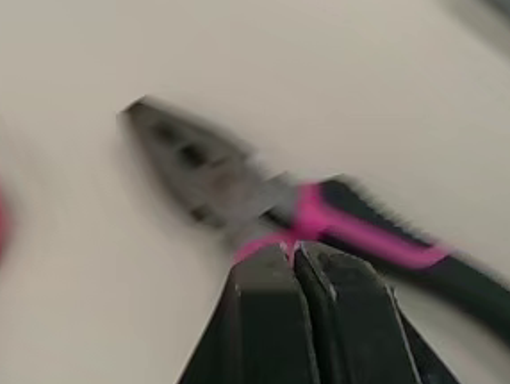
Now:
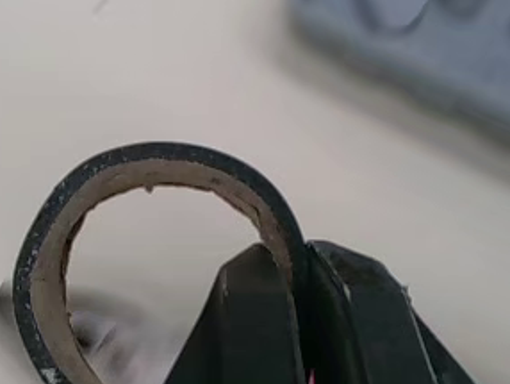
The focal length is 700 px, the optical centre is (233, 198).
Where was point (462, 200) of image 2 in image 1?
out of view
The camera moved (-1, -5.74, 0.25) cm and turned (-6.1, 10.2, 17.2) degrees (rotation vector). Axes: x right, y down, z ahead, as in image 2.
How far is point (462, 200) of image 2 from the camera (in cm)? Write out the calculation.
Match in image 1: out of view, so can't triangulate
Estimated depth ≈ 20.8 cm
